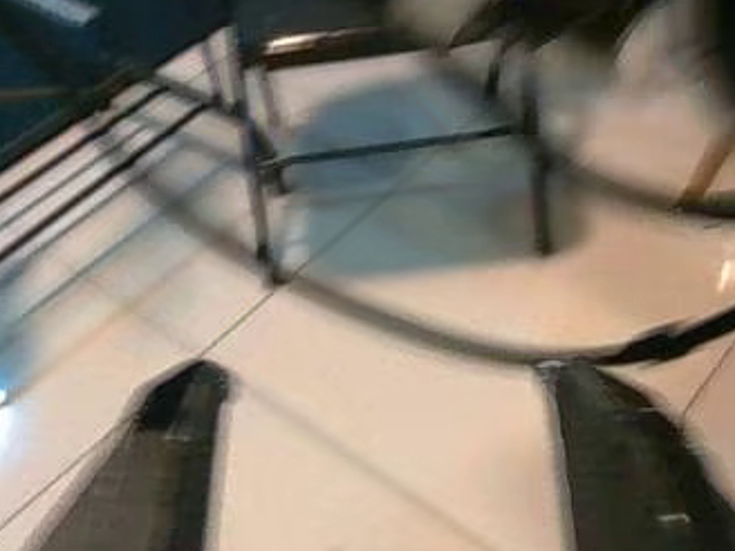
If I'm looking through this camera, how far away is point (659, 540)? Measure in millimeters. 81 millimeters
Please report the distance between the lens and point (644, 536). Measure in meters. 0.082 meters
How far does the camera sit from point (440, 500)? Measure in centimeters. 95.8 centimeters
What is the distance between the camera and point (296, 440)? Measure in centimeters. 101.7 centimeters
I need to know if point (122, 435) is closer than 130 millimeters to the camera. yes
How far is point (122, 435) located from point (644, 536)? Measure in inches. 2.0 inches
